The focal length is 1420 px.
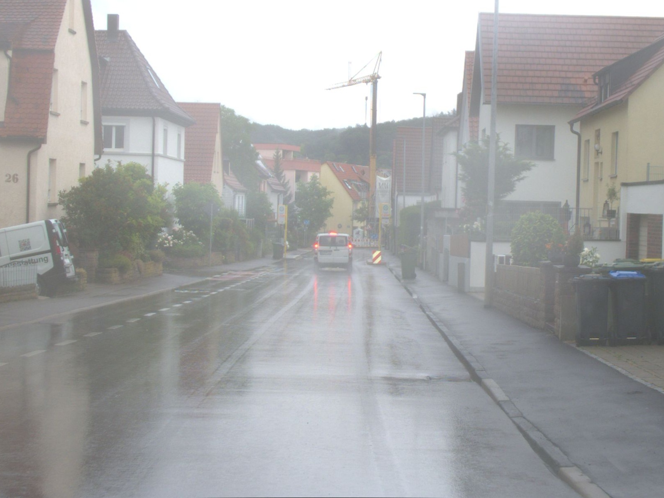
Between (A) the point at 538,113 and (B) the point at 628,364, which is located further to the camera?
(A) the point at 538,113

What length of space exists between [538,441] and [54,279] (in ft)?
83.9

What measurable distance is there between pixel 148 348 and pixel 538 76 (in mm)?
20497

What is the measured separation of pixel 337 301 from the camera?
6738 centimetres

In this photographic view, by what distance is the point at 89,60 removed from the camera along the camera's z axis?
47554 millimetres

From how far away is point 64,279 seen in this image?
35.0 m

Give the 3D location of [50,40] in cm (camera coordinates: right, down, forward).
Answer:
(-853, -627, 4288)

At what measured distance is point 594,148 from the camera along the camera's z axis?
49810mm

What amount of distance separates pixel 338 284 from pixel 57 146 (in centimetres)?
2616

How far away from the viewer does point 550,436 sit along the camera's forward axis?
10.7 metres

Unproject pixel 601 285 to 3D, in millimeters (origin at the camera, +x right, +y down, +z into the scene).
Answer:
(3540, 477, 18718)

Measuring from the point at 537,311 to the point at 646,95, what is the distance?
17734 millimetres

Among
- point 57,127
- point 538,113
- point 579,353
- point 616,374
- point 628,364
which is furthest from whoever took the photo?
point 538,113

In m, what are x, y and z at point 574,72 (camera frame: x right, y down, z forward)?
(9.51, -6.88, 55.75)

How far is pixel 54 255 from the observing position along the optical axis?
115 ft

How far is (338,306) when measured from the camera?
6736 centimetres

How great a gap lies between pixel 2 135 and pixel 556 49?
24.0m

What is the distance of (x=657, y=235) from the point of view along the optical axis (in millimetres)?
37661

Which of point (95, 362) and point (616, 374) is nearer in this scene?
point (616, 374)

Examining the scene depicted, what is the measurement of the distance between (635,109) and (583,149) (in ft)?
44.2

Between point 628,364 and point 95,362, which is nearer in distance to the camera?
point 628,364

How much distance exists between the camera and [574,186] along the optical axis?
55.3 meters

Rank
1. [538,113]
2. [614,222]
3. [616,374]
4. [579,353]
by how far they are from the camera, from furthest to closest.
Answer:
1. [538,113]
2. [614,222]
3. [579,353]
4. [616,374]
